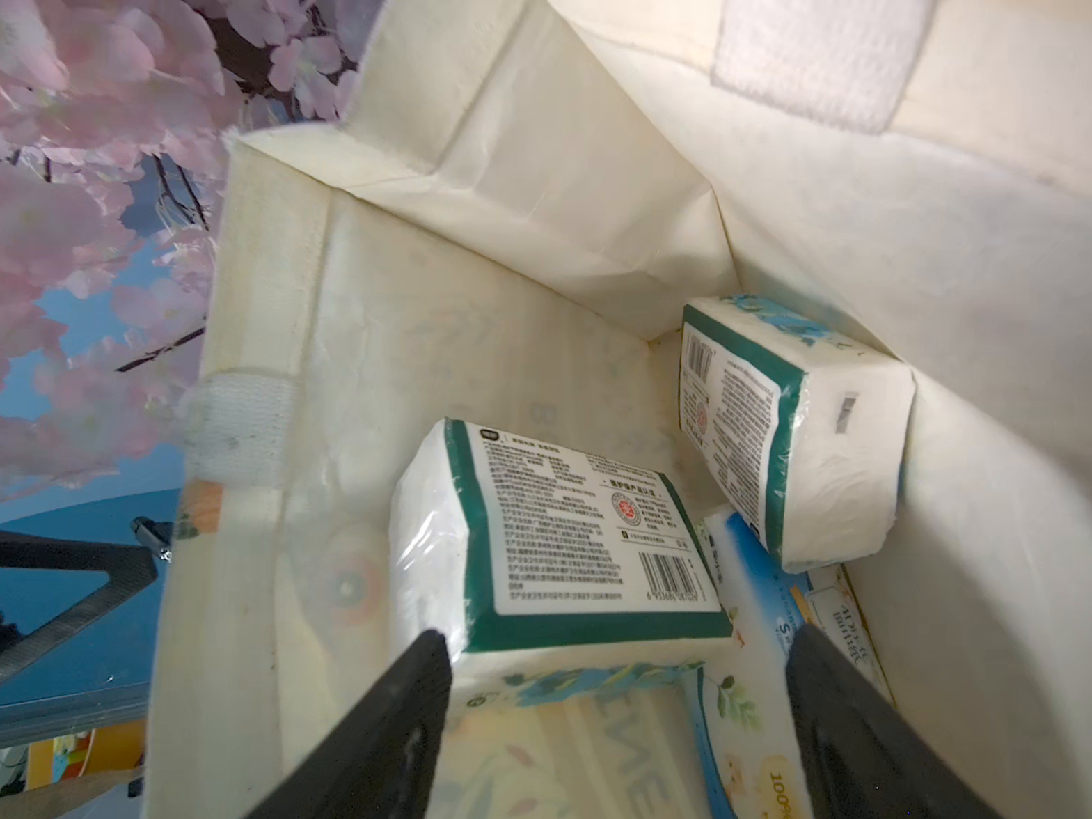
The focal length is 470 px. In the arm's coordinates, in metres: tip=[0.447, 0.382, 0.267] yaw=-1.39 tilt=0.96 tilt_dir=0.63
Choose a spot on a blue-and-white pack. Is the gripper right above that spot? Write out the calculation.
Blue-and-white pack: at (756, 650)
Spot straight below the gripper: (773, 632)
Offset right in the image ≈ -0.009 m
Offset up in the image ≈ -0.008 m
Image right, in the arm's axes = (cos(yaw), sin(yaw)) = (cos(-1.39), sin(-1.39)) = (0.180, -0.984)
Image up, in the arm's axes = (-sin(yaw), cos(yaw)) = (0.984, 0.180)
Move = offset right × image right + offset up × image up = -0.009 × (0.180, -0.984) + (-0.008) × (0.984, 0.180) = (-0.009, 0.007) m
Target = tip + move = (0.447, 0.382) + (-0.009, 0.007) = (0.438, 0.389) m
Distance to move = √((-0.009)² + 0.007²) = 0.011 m
Lined up (within 0.02 m)? 0.011 < 0.02, so yes
